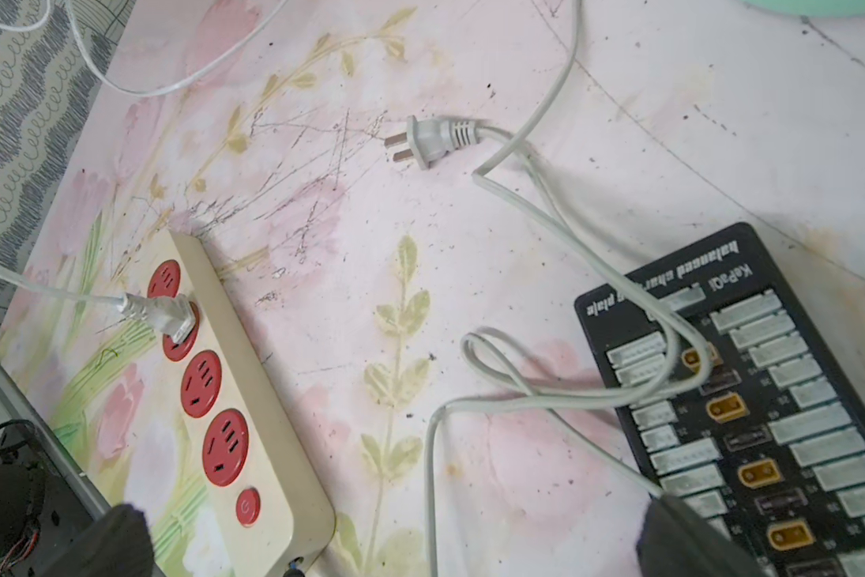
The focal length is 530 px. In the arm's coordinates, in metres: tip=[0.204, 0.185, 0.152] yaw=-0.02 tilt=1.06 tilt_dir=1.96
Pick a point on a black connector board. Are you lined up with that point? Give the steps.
Black connector board: at (767, 446)
Going straight down, the gripper lands at: (610, 520)
Offset right in the image ≈ 0.056 m
Offset up in the image ≈ 0.020 m
Image right, in the arm's axes = (cos(yaw), sin(yaw)) = (cos(-0.02), sin(-0.02)) = (1.000, -0.020)
Image up, in the arm's axes = (-sin(yaw), cos(yaw)) = (0.020, 1.000)
Move = offset right · image right + offset up · image up = 0.056 · (1.000, -0.020) + 0.020 · (0.020, 1.000) = (0.056, 0.019) m
Target = tip + move = (0.204, 0.185) + (0.056, 0.019) = (0.260, 0.204) m
Length of the move = √(0.056² + 0.019²) = 0.059 m
Lined up (within 0.02 m)? 0.059 ≥ 0.02, so no
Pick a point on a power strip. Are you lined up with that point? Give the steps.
Power strip: at (272, 506)
Going straight down, the gripper lands at: (610, 520)
Offset right in the image ≈ -0.154 m
Offset up in the image ≈ 0.003 m
Image right, in the arm's axes = (cos(yaw), sin(yaw)) = (cos(-0.02), sin(-0.02)) = (1.000, -0.020)
Image up, in the arm's axes = (-sin(yaw), cos(yaw)) = (0.020, 1.000)
Move = offset right · image right + offset up · image up = -0.154 · (1.000, -0.020) + 0.003 · (0.020, 1.000) = (-0.154, 0.006) m
Target = tip + move = (0.204, 0.185) + (-0.154, 0.006) = (0.050, 0.191) m
Length of the move = √((-0.154)² + 0.006²) = 0.154 m
Lined up (within 0.02 m)? 0.154 ≥ 0.02, so no
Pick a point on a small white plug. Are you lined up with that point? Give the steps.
Small white plug: at (430, 137)
Going straight down, the gripper lands at: (610, 520)
Offset right in the image ≈ -0.059 m
Offset up in the image ≈ 0.171 m
Image right, in the arm's axes = (cos(yaw), sin(yaw)) = (cos(-0.02), sin(-0.02)) = (1.000, -0.020)
Image up, in the arm's axes = (-sin(yaw), cos(yaw)) = (0.020, 1.000)
Move = offset right · image right + offset up · image up = -0.059 · (1.000, -0.020) + 0.171 · (0.020, 1.000) = (-0.056, 0.172) m
Target = tip + move = (0.204, 0.185) + (-0.056, 0.172) = (0.148, 0.357) m
Length of the move = √((-0.056)² + 0.172²) = 0.181 m
Lined up (within 0.02 m)? 0.181 ≥ 0.02, so no
